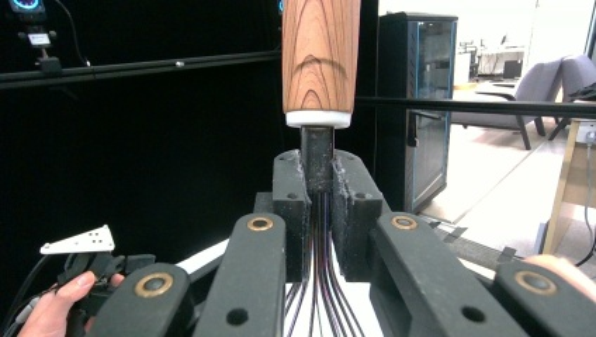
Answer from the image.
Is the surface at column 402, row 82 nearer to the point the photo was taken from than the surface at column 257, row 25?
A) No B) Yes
A)
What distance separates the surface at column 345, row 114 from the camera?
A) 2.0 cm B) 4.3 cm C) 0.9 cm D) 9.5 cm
D)
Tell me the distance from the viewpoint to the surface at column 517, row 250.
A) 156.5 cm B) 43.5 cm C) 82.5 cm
A)
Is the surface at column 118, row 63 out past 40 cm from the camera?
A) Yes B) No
A)
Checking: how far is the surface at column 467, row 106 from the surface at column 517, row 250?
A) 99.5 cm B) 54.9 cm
A)
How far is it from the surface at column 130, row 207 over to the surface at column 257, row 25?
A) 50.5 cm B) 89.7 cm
B)
